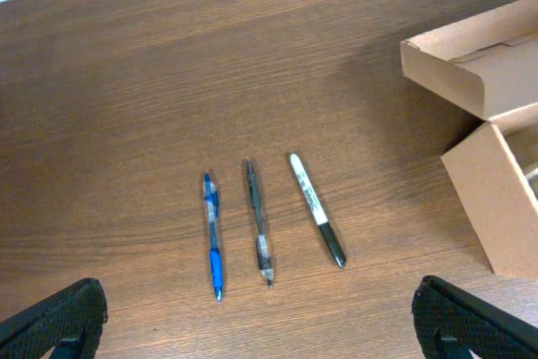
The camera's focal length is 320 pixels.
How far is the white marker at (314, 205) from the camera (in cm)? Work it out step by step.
Real size: about 13.5 cm
Edges: (291, 155), (343, 266)
Size in the image = sqrt((343 - 291)^2 + (266 - 155)^2) = 123 px
Distance from the camera = focal length * real size / size in the image = 320 * 13.5 / 123 = 35.1 cm
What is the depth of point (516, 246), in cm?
27.9
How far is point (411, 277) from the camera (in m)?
0.337
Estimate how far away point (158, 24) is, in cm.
44.7
